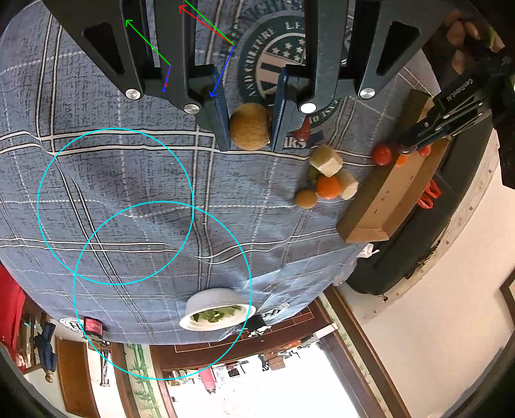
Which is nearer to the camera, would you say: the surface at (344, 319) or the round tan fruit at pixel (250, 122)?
round tan fruit at pixel (250, 122)

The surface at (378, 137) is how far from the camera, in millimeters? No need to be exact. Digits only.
245

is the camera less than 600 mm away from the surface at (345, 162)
Yes.

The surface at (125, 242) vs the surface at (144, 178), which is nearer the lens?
surface at (144, 178)

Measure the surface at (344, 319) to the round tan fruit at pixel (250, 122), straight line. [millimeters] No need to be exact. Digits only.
1833

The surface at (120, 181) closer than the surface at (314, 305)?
Yes.

